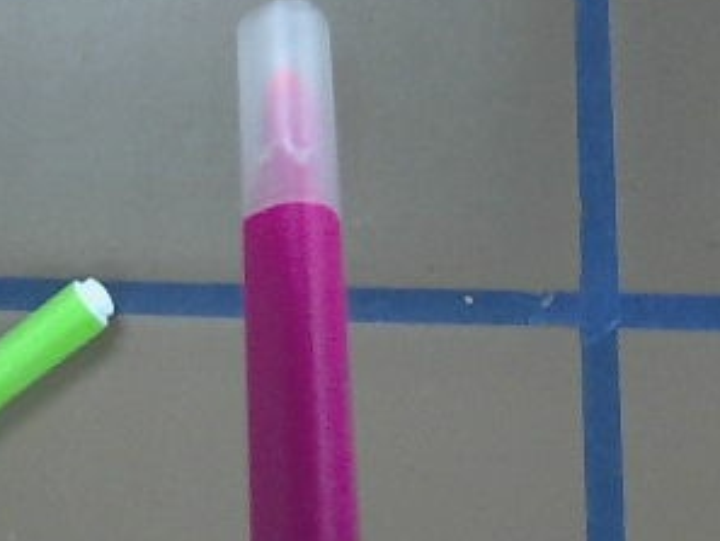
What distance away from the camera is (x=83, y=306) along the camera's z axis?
0.308 metres

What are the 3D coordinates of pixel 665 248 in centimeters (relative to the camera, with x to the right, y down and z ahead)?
(8.4, -0.6, 32.5)

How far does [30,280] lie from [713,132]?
0.658 feet

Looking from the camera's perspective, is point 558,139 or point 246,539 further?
point 558,139

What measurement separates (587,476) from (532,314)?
0.150 feet

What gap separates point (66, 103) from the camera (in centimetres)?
33.5

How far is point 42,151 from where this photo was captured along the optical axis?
33.2 cm

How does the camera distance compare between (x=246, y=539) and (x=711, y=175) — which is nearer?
(x=246, y=539)

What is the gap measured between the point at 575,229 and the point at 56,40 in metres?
0.165

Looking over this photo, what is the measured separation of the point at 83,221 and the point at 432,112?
10.8cm

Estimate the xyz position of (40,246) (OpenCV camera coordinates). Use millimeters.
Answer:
(-94, -7, 326)

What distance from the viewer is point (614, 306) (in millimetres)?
322

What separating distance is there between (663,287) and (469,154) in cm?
6.5

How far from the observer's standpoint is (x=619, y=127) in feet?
1.090

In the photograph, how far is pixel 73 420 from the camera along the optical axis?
0.315m

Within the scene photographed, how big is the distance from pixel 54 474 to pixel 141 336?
0.046 meters

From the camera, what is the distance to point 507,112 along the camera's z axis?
333 millimetres

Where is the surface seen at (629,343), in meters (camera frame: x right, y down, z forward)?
(0.073, 0.020, 0.320)

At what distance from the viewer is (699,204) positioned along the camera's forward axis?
1.074 ft

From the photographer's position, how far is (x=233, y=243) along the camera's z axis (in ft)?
1.069

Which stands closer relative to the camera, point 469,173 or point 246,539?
point 246,539
